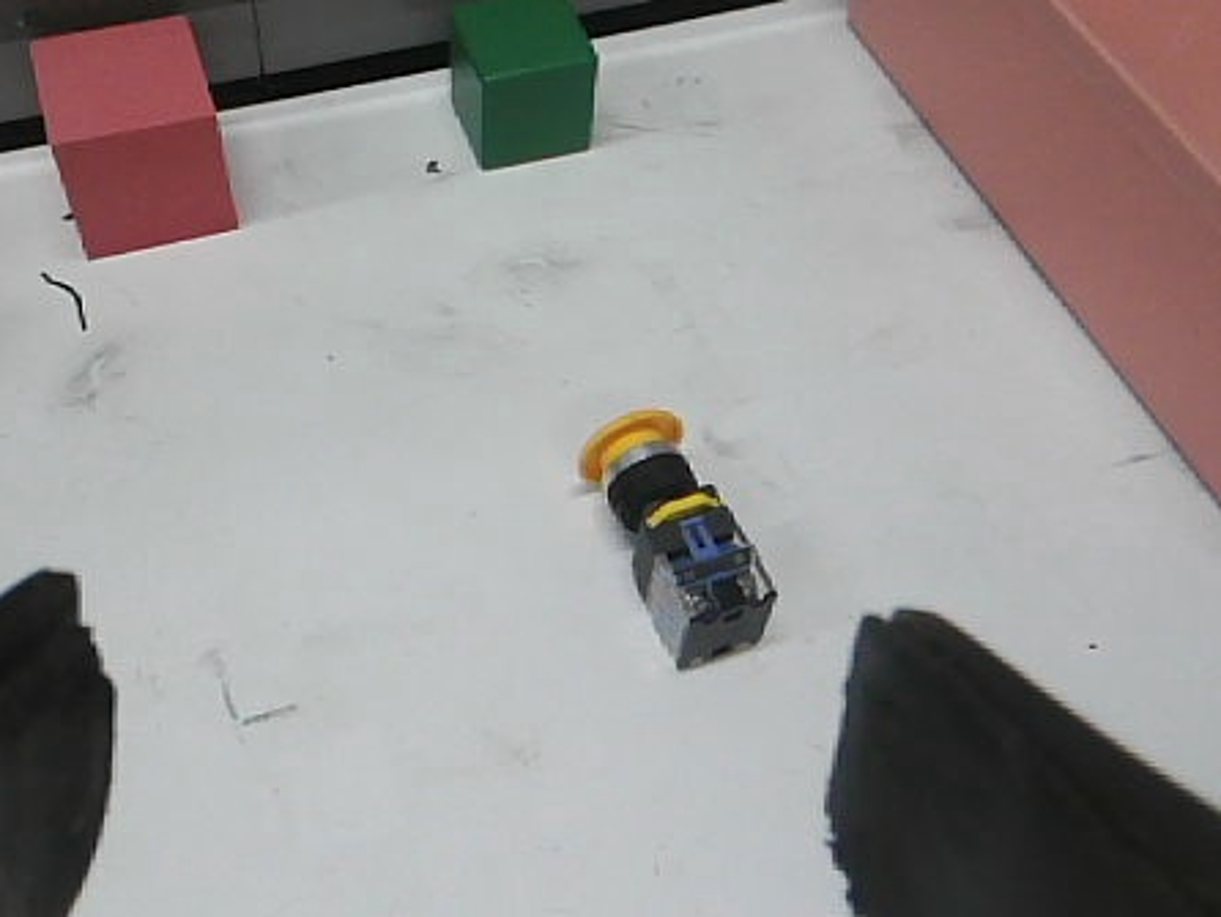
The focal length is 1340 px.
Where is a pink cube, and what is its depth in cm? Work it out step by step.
Location: (130, 110)
Edge pixels: (111, 27), (156, 244)
Apparent size = √((156 − 111)² + (244 − 27)²) = 222 px
Actual size ≈ 8.2 cm
Depth = focal length × actual size ÷ apparent size = 1340 × 8.2 ÷ 222 = 49.5 cm
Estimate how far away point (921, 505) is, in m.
0.453
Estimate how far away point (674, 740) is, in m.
0.399
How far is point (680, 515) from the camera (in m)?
0.406
